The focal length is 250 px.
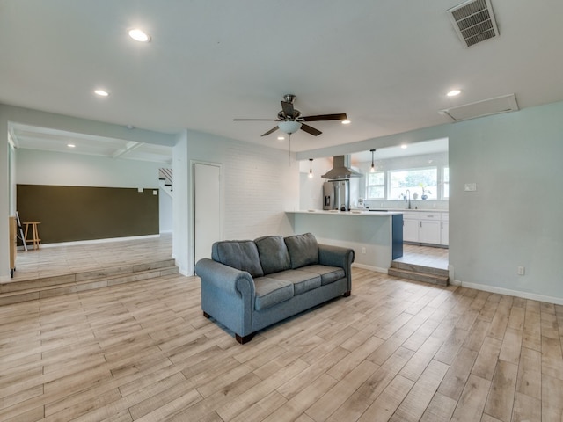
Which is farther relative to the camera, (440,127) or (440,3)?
(440,127)

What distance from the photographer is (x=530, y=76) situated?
9.04 feet

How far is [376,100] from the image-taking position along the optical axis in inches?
135

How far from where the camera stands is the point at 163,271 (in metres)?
4.98

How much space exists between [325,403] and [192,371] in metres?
1.14

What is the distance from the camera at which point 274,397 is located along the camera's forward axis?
72.6 inches

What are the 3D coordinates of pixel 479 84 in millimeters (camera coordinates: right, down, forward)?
(2358, -1501, 2967)

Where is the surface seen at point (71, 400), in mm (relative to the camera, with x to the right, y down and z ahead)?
(-1530, 1383, 1820)

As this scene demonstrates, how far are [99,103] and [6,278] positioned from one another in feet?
9.70

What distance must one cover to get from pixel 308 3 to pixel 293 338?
9.71 feet

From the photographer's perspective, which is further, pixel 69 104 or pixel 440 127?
pixel 440 127

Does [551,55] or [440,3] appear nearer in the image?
[440,3]

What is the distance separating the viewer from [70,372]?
2137 mm

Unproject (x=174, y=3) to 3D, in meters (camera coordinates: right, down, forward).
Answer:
(-0.75, -1.46, 1.76)

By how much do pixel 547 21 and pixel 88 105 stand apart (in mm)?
5131

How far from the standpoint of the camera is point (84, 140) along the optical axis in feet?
19.4

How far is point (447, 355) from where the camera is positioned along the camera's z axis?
92.1 inches

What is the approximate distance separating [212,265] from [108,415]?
1497mm

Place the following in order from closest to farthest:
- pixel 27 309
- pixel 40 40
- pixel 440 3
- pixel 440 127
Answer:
pixel 440 3
pixel 40 40
pixel 27 309
pixel 440 127

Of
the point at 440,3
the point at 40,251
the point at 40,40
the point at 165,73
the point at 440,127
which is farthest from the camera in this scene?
the point at 40,251

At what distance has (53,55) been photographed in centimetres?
239

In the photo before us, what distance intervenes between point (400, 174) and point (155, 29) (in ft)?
26.4

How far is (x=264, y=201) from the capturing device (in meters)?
6.23
